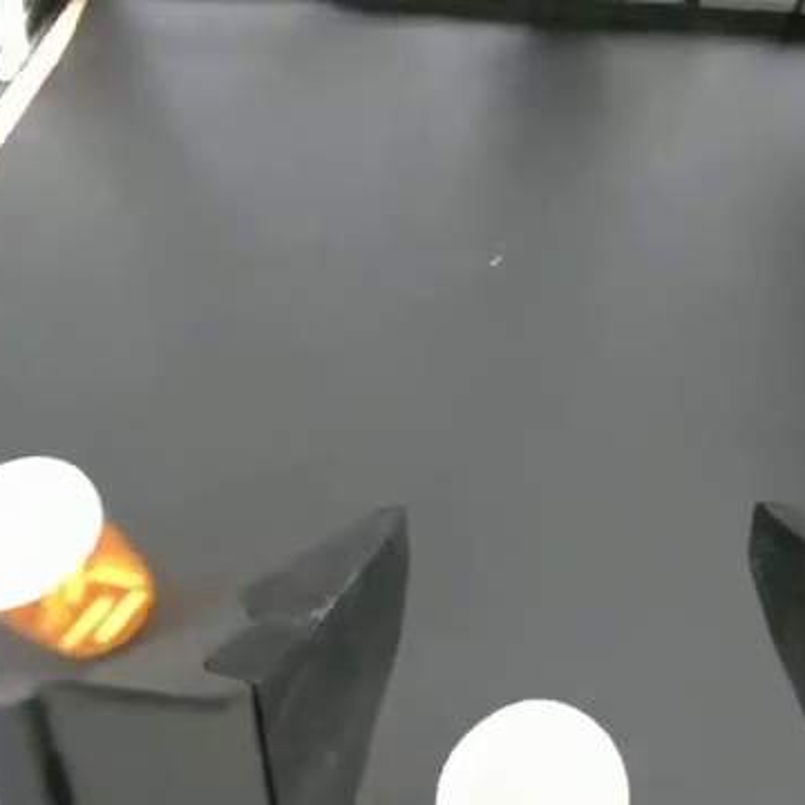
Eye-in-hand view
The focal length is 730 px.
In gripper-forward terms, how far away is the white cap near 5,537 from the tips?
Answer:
88 mm
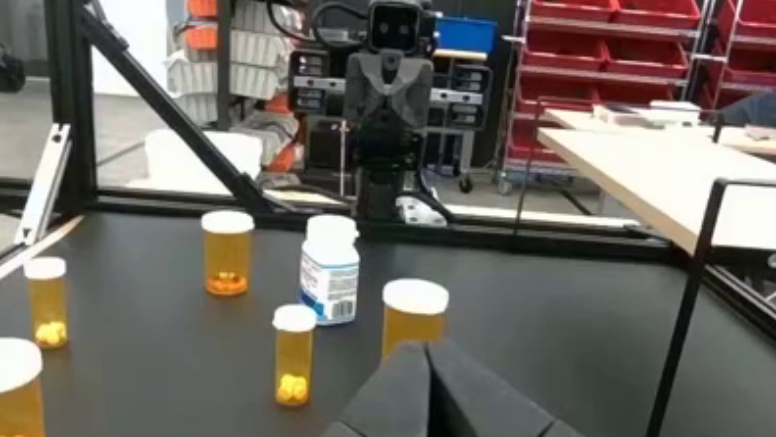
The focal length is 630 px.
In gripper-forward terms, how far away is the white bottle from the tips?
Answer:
384 mm
